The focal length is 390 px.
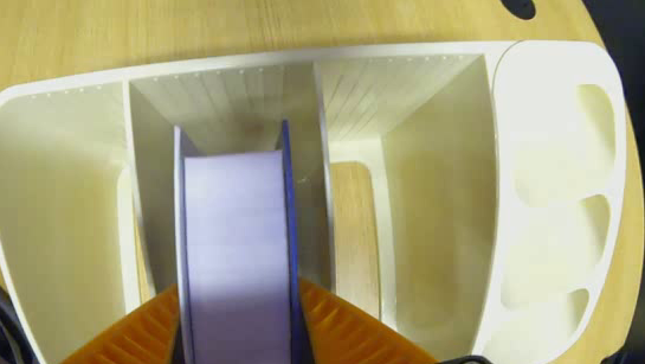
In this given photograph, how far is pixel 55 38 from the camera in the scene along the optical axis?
30.2cm

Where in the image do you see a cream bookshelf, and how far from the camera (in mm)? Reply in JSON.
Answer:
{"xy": [59, 217], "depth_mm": 195}

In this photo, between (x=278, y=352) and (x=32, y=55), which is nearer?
(x=278, y=352)

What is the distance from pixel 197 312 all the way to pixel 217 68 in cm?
10.0

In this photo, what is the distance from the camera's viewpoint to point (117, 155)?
0.251m

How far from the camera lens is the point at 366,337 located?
11.1 centimetres

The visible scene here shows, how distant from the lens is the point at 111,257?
27.3cm

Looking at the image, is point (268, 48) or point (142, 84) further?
point (268, 48)

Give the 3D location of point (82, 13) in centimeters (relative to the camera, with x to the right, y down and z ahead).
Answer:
(-25.1, -20.3, 30.8)

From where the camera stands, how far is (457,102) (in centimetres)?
19.2

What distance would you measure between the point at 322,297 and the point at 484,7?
0.400 metres

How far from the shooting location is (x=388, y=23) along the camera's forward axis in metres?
0.348

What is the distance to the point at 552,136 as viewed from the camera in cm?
17.9

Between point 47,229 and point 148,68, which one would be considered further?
point 47,229

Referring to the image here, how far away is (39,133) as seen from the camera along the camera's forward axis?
157 mm

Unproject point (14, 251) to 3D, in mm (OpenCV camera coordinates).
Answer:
(-153, 49, 146)

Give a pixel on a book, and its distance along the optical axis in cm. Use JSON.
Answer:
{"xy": [238, 288], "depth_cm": 11.5}

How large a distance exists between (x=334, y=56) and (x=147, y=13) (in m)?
0.287
